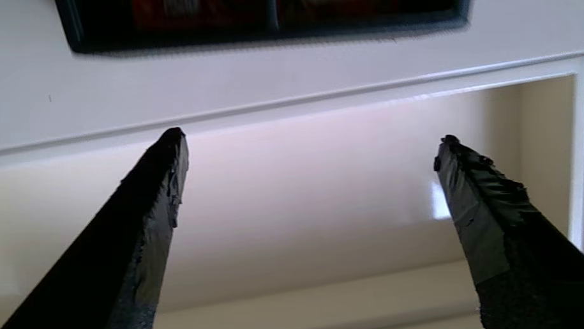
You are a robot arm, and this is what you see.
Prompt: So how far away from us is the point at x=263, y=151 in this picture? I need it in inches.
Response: 13.5

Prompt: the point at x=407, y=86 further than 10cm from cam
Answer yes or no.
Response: yes

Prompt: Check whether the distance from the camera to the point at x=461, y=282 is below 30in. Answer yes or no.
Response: yes

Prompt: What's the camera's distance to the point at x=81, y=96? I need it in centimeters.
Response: 20.8

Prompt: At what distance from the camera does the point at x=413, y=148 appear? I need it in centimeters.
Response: 35.5

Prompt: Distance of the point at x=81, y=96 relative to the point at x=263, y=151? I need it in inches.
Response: 6.3

